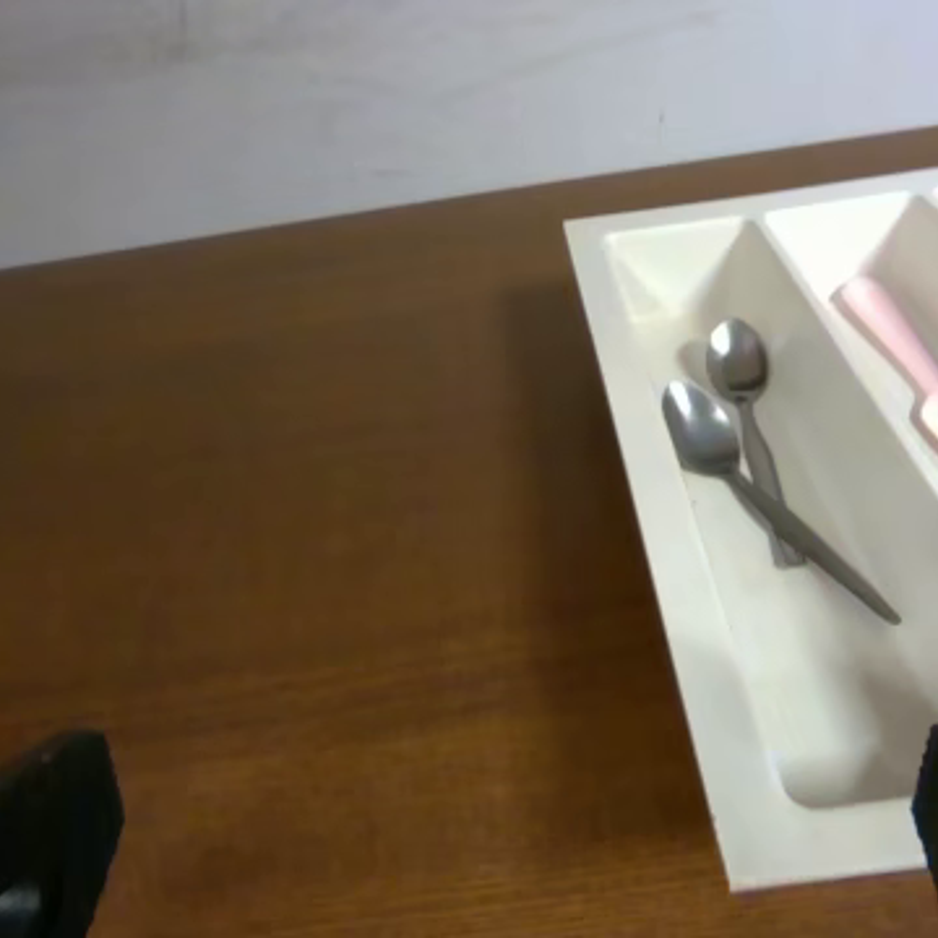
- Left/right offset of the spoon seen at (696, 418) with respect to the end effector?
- 7 centimetres to the right.
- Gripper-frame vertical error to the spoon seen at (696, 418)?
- 6 centimetres down.
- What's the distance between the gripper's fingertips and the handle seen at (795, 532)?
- 24 centimetres.
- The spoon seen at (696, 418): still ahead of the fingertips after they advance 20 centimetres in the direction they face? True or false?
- True.
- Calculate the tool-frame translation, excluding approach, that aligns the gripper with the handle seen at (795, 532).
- 10 centimetres to the right and 8 centimetres down.
